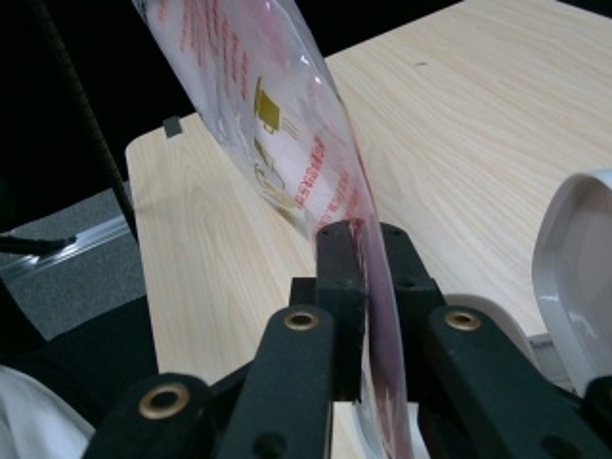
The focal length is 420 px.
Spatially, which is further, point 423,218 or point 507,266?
point 423,218

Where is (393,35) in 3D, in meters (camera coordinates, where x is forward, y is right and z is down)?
(0.570, 0.121, -0.270)

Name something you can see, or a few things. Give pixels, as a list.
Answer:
- film (272, 115)

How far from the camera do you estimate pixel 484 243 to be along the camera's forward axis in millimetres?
317

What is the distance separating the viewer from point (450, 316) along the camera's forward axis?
0.233 ft

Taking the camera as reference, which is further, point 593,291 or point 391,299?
point 593,291

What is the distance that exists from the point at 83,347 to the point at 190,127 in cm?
28.4

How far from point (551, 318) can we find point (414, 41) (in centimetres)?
48.3

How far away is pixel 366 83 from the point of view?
1.665 ft

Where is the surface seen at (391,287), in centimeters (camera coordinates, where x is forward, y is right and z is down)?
(7.6, 1.6, 1.1)

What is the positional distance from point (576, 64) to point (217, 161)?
40.8 cm

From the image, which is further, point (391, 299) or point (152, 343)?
point (152, 343)

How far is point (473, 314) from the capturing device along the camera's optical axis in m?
0.07

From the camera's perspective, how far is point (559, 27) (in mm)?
486

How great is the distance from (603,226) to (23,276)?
1589mm

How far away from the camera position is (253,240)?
1.247 feet

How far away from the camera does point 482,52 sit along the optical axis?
49.2 cm

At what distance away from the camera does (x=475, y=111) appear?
1.385ft
